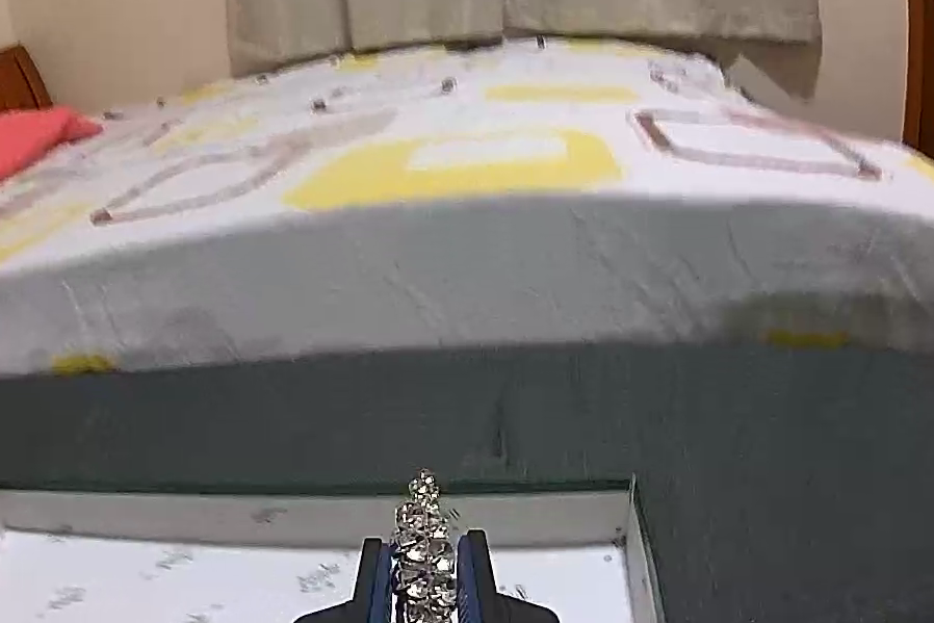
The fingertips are 10 centimeters off the table.
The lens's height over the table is 19 centimeters.
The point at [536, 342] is 0 centimeters above the table.
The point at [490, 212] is 8 centimeters above the table.
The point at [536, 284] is 4 centimeters above the table.
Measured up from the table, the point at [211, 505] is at 3 centimeters.
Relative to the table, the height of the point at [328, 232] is 8 centimeters.
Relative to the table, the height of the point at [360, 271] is 5 centimeters.
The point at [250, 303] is 4 centimeters above the table.
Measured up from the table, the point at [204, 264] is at 7 centimeters.
